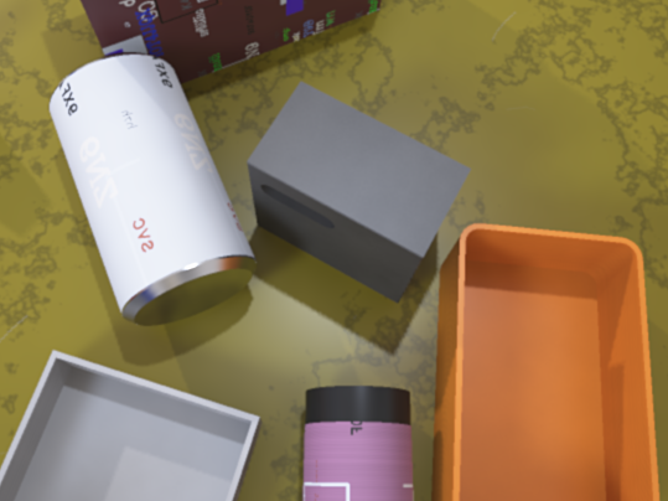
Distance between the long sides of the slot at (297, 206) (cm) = 1.3
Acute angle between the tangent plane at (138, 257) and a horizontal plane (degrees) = 27
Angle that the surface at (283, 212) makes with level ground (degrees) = 90
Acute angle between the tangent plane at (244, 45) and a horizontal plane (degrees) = 90
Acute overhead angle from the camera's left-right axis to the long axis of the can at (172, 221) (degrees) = 66
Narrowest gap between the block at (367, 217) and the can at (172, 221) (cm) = 1.0
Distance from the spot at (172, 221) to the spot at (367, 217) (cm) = 8.6
